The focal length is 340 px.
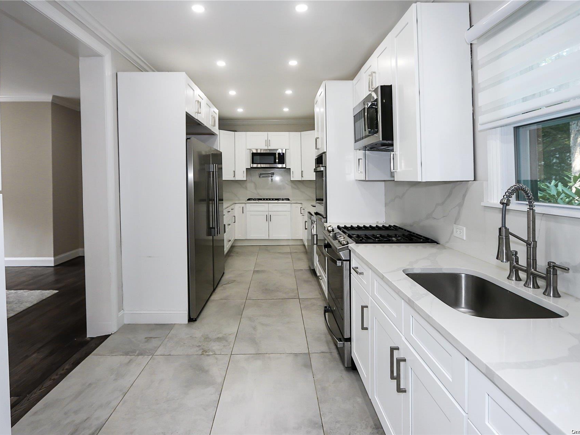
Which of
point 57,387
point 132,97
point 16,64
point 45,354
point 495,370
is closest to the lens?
point 495,370

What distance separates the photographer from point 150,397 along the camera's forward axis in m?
2.14

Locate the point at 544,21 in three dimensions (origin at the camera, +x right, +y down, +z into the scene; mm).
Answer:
(989, -764, 1366)

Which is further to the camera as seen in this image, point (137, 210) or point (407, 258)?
point (137, 210)

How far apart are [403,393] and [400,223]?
2.08 metres

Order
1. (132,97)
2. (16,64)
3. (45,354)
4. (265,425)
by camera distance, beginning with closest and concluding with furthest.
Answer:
1. (265,425)
2. (45,354)
3. (132,97)
4. (16,64)

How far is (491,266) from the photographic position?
72.0 inches

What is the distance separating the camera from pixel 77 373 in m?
2.40

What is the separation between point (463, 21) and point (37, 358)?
3760 mm

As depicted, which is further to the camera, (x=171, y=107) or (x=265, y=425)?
(x=171, y=107)

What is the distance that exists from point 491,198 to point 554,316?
82 cm

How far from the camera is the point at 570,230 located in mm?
1400

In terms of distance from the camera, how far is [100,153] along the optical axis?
9.85 ft

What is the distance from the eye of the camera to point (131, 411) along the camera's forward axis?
1.99 metres

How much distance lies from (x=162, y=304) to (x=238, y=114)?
457cm

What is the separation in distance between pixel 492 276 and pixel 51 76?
5286 millimetres

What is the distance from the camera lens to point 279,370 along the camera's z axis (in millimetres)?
2456

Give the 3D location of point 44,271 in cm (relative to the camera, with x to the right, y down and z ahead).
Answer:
(-379, 83, 520)

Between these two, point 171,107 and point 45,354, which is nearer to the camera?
point 45,354

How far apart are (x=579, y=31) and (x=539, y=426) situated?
1.26m

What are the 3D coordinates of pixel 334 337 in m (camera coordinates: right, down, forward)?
(0.34, 0.93, 2.66)

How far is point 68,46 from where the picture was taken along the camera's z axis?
2761 mm

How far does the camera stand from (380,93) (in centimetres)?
244
